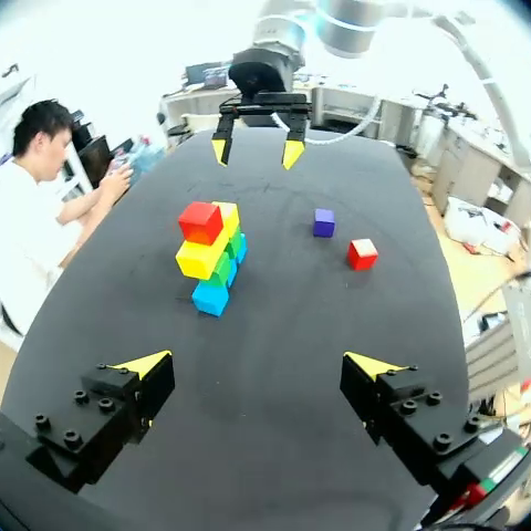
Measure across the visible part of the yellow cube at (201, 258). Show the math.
Real size: about 4.8 cm
Edge pixels: (179, 266), (223, 251)
Size in the image = sqrt((223 - 179)^2 + (266 - 251)^2) = 46 px
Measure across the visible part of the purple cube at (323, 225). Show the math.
Real size: about 4.2 cm
Edge pixels: (323, 237), (325, 209)
Size in the image = sqrt((325 - 323)^2 + (237 - 209)^2) = 28 px
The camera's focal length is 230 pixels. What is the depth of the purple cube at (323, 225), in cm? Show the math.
Distance from the camera = focal length * real size / size in the image = 230 * 4.2 / 28 = 34.5 cm
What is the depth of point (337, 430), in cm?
17.8
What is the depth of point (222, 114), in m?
0.29
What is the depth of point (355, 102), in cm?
204.2
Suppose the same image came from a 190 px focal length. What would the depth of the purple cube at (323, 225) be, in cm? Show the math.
Distance from the camera = focal length * real size / size in the image = 190 * 4.2 / 28 = 28.5 cm
